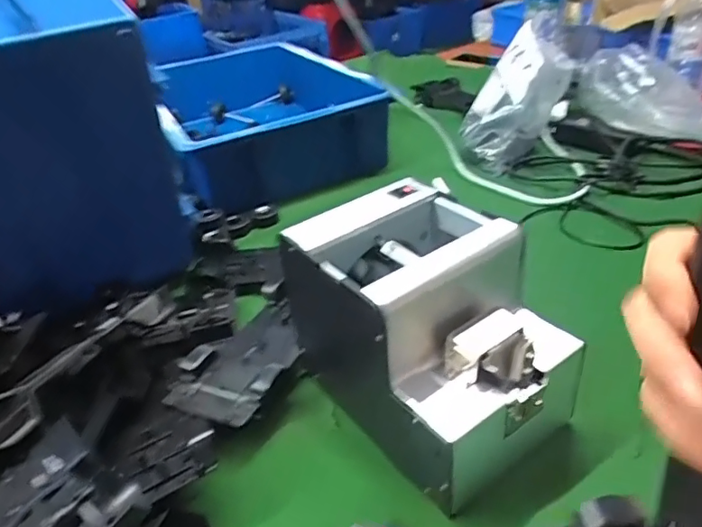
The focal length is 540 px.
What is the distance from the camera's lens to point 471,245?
361 mm

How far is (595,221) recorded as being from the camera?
0.637 m

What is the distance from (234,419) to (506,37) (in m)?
1.332

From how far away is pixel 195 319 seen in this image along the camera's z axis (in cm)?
51.9

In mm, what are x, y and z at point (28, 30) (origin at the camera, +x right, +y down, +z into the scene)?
(-234, -169, 396)

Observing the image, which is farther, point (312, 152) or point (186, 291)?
point (312, 152)

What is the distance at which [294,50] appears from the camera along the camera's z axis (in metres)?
1.075

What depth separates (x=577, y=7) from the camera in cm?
118.9

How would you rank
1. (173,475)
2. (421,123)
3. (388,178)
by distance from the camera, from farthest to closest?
1. (388,178)
2. (421,123)
3. (173,475)

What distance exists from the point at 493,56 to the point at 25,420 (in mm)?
1259

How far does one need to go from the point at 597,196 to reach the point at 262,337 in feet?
1.488

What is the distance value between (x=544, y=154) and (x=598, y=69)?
0.190 meters

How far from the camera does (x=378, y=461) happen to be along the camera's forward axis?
0.390 meters

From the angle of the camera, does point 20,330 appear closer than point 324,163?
Yes

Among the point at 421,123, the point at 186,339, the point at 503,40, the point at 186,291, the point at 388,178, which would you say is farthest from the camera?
the point at 503,40

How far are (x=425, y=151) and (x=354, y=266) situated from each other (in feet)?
1.392

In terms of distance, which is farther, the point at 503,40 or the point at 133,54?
the point at 503,40

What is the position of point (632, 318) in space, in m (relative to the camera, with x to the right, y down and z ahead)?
(0.109, 0.021, 0.210)

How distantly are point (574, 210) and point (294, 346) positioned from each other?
407 millimetres

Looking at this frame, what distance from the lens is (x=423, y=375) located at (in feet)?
1.149

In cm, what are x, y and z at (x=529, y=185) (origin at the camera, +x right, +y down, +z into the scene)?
(23.5, -10.3, 71.8)

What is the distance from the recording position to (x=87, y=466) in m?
0.296

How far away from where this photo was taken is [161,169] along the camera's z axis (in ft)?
1.685
